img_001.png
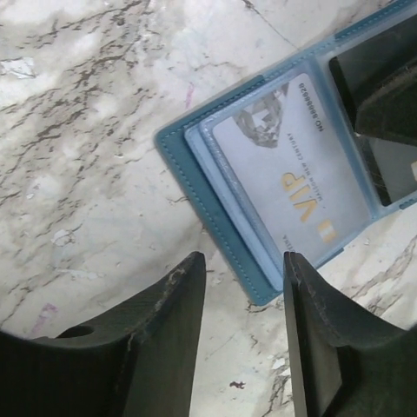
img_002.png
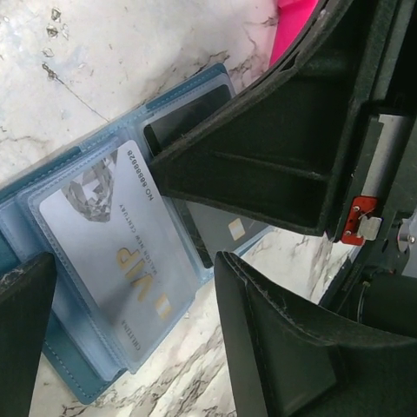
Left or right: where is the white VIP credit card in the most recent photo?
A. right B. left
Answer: B. left
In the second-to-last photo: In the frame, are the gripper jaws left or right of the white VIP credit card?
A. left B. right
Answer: A. left
